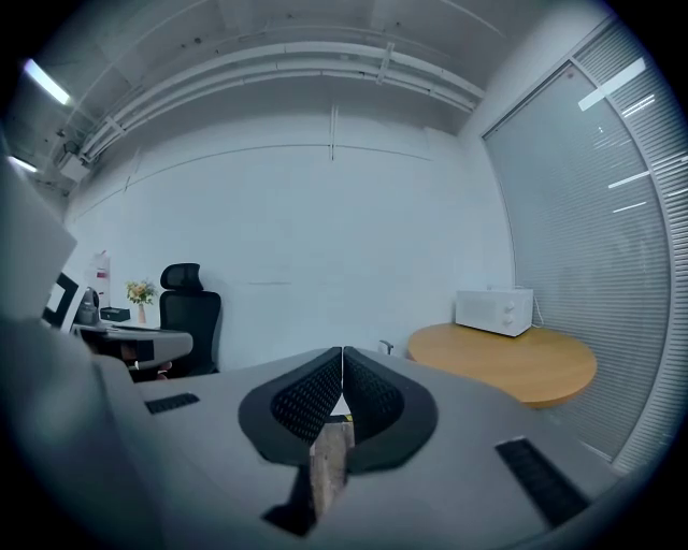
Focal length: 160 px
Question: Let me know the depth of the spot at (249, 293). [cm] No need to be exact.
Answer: about 96 cm

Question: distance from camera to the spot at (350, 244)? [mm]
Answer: about 1052 mm

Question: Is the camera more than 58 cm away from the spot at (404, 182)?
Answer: yes

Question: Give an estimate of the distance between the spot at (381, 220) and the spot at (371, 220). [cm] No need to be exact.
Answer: about 7 cm

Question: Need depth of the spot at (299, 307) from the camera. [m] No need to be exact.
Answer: about 0.99 m

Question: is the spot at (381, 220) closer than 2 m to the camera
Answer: yes

